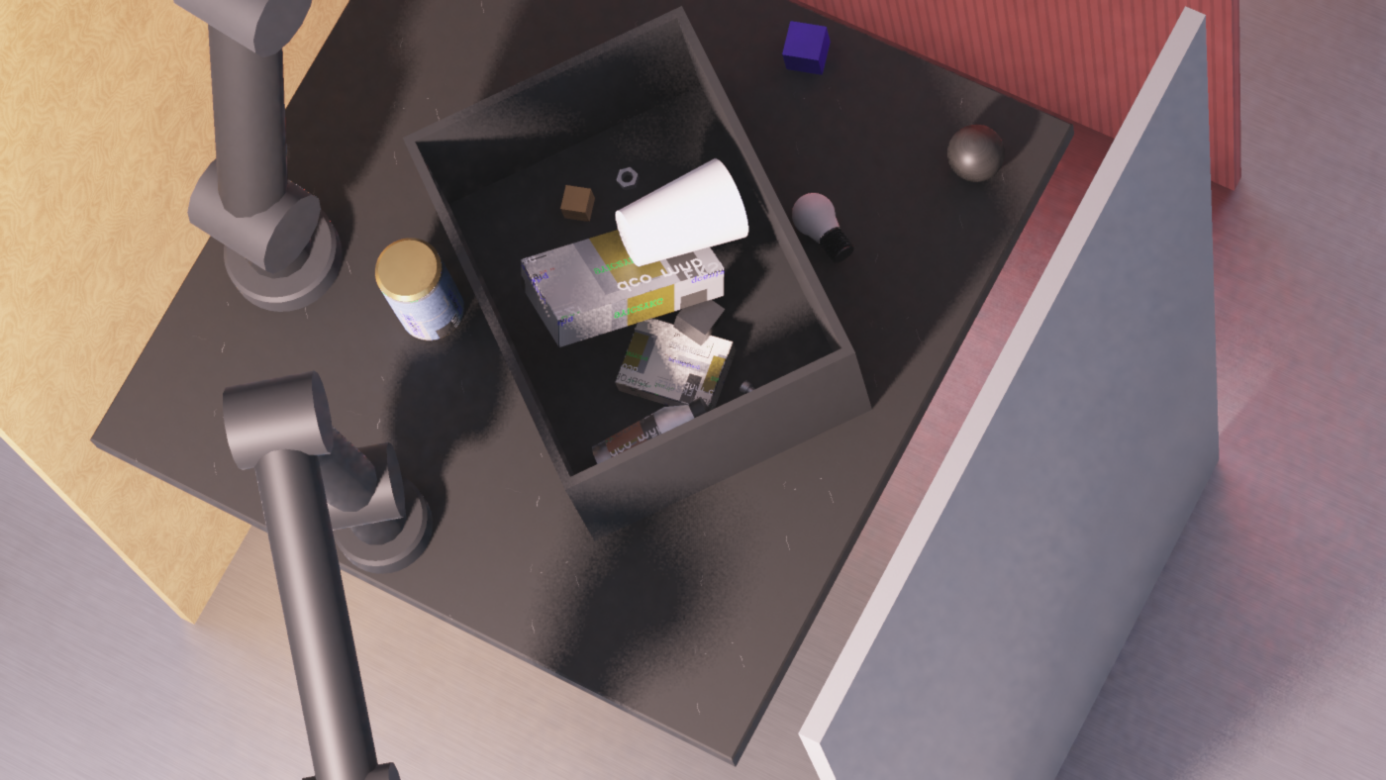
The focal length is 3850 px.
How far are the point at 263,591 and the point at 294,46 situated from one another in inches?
31.41

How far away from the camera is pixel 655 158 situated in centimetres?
387.3

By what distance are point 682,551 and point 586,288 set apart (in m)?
0.274

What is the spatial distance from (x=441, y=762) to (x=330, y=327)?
961 mm

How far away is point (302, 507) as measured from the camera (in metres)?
3.320

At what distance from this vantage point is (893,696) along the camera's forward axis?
136.68 inches

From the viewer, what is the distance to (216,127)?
11.949ft

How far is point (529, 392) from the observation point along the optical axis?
11.916 feet

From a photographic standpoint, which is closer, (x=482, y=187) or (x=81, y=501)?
(x=482, y=187)

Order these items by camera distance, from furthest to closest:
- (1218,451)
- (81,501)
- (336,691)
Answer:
(1218,451) > (81,501) > (336,691)

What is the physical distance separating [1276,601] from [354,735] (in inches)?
63.20

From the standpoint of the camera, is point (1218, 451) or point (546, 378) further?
point (1218, 451)

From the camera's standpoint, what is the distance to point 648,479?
12.031 feet

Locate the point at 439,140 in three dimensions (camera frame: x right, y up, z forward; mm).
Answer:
(-248, 244, 3751)

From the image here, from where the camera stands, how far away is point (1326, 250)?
4729 millimetres

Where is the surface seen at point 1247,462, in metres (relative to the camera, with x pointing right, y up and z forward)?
(0.671, -0.088, 4.656)

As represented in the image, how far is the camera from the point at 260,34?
346.7 centimetres
